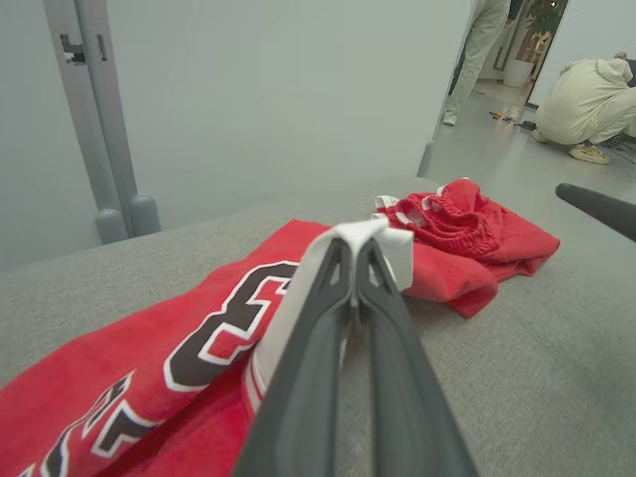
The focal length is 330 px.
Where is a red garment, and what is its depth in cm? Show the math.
Location: (460, 222)
Opposite edges: (380, 197), (502, 280)
Size in the image = sqrt((502 - 380)^2 + (280 - 197)^2) = 148 px
Real size: about 15.6 cm
Depth = focal length * real size / size in the image = 330 * 15.6 / 148 = 34.8 cm
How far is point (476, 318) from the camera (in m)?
0.268
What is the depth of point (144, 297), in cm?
23.6
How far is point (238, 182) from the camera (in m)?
0.699
